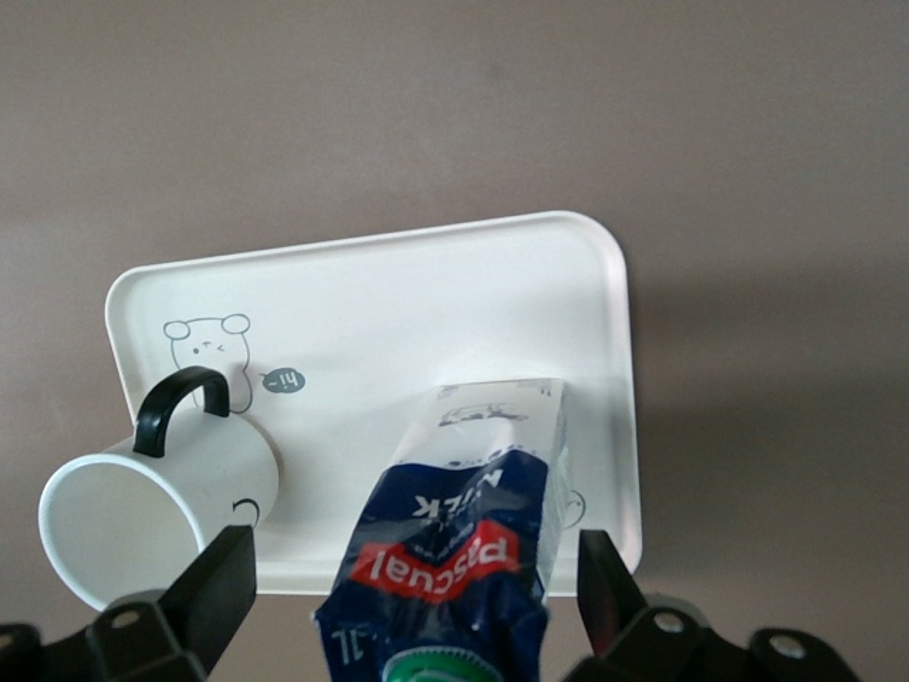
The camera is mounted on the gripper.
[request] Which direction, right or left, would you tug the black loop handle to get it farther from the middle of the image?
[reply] left
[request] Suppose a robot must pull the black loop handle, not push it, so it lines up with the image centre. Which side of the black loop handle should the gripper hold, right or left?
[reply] right
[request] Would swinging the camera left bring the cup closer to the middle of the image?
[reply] yes
